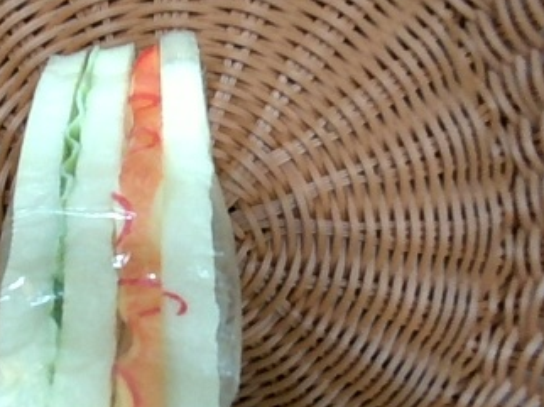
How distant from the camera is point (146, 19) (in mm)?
207

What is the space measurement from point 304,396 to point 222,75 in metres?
0.11

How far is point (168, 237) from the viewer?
0.492 feet

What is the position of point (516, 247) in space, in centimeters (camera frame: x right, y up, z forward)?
(7.9, -1.5, 22.7)

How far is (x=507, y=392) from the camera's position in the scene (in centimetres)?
22.2

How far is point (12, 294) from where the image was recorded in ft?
0.46

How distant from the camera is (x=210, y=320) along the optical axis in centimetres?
14.3

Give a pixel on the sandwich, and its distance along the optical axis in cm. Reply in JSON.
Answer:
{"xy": [108, 352], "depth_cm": 13.3}

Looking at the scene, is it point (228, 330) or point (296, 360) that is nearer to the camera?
point (228, 330)

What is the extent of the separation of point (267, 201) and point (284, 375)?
0.202 feet

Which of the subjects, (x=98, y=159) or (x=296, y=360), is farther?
(x=296, y=360)

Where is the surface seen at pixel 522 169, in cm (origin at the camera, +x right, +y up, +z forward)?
(7.9, 1.0, 22.2)

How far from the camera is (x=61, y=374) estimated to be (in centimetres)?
12.9

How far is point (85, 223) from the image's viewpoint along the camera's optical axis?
15.0cm

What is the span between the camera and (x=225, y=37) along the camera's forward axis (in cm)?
21.0

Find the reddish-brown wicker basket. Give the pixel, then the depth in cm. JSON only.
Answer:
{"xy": [451, 166], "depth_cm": 21.8}

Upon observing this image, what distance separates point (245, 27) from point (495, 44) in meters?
0.08

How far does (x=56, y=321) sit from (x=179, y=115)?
0.210 feet

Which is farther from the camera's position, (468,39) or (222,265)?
(468,39)
